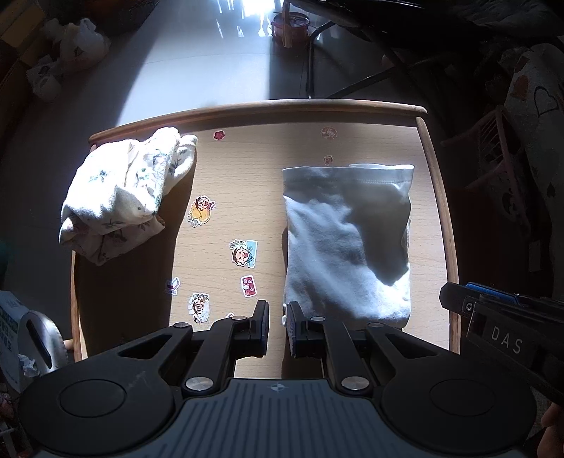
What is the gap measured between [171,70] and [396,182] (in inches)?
43.58

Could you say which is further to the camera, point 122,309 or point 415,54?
point 415,54

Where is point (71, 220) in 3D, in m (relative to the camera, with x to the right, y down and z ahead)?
(-0.217, -0.018, 0.207)

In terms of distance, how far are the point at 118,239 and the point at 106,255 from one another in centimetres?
3.0

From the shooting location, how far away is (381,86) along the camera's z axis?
86.6 centimetres

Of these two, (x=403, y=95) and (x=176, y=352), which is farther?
(x=403, y=95)

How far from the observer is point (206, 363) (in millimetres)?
66

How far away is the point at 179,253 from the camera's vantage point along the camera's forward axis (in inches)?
10.46

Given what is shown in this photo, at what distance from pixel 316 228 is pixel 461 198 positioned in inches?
22.35

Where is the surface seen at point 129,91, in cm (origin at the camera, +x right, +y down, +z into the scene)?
(-65.7, -63.3, 86.8)

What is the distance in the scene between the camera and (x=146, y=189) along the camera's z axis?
23.1 centimetres

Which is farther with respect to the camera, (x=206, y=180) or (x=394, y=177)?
(x=206, y=180)

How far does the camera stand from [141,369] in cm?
5.8

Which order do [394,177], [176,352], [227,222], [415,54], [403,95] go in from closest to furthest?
[176,352]
[394,177]
[227,222]
[415,54]
[403,95]

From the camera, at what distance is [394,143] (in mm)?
295

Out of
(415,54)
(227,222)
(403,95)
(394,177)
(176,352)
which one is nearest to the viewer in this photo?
(176,352)

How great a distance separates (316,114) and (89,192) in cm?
27.9

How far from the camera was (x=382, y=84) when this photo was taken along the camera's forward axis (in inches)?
34.20

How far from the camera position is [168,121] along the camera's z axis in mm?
299

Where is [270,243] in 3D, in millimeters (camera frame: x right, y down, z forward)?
(-10, 6, 268)

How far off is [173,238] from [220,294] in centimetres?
8.1

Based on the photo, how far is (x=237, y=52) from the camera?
0.915 metres

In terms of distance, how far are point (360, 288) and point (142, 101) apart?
107.2 cm
